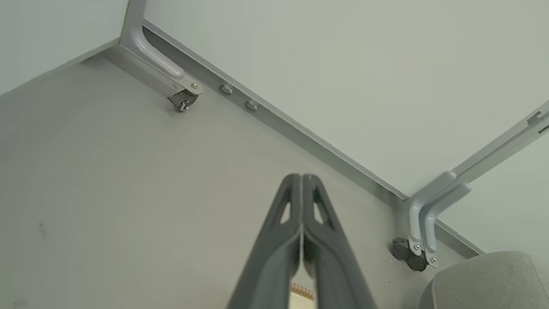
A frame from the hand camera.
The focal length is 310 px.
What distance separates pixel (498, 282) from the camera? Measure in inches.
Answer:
Its depth is about 22.1 in.
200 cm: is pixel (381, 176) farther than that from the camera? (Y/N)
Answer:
N.
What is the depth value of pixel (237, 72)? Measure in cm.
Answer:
Roughly 85.0 cm from the viewpoint.
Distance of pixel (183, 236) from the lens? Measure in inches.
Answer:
About 23.2 in.
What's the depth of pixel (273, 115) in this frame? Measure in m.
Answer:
About 0.955 m from the camera.
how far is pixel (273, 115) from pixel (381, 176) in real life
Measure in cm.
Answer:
Somewhere around 38.3 cm.
